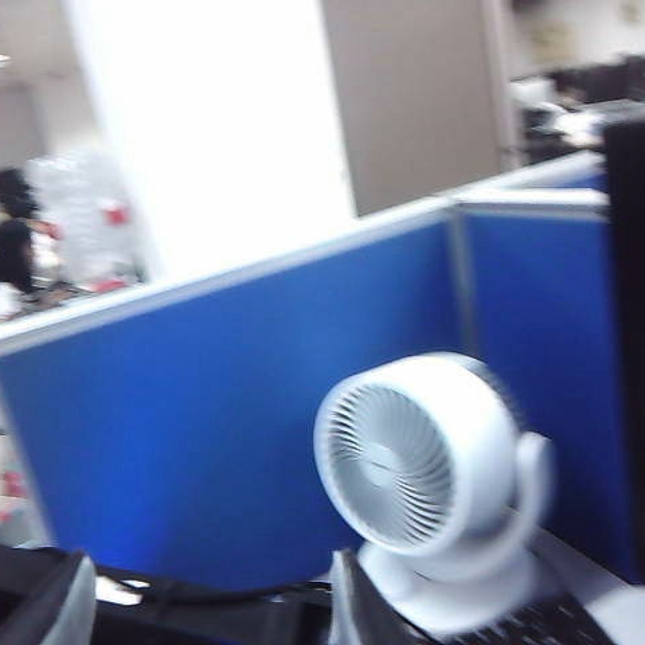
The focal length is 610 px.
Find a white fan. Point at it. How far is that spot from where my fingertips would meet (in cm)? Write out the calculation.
Where the fingertips would meet: at (214, 558), depth ~ 9.6 cm
White fan: at (426, 456), depth ~ 63.9 cm
Ahead = object depth - fingertip depth = 63.9 - 9.6 = 54.3 cm
Right of the fingertips ~ 17.1 cm
Down from the fingertips ~ 10.4 cm
Straight-line distance = sqrt(ahead**2 + right**2 + down**2) = sqrt(54.3**2 + 17.1**2 + 10.4**2) = 57.9 cm
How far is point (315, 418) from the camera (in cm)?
78.6
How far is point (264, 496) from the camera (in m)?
0.774
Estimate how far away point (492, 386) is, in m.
0.644
